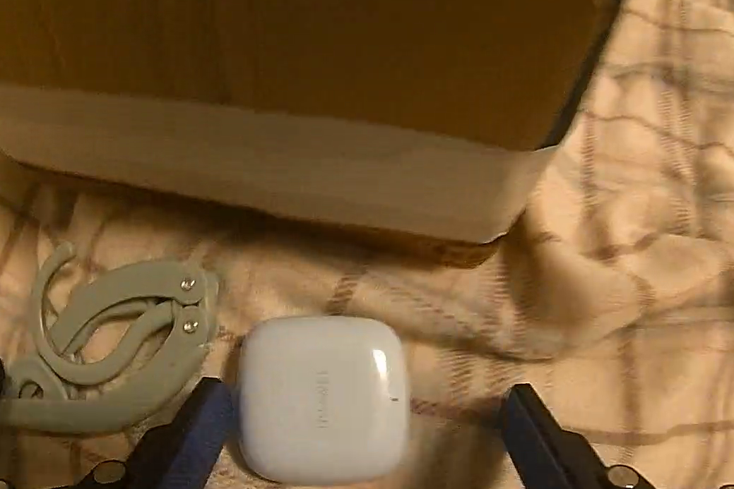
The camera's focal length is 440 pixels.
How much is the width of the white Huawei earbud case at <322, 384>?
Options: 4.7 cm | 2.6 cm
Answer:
4.7 cm
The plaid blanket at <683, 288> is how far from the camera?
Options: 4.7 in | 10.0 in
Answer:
4.7 in
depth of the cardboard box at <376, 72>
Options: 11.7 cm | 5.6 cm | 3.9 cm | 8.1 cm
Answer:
8.1 cm
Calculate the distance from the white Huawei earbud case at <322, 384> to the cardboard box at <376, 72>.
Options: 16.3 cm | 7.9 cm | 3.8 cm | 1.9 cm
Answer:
7.9 cm
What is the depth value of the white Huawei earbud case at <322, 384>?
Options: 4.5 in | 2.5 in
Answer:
4.5 in
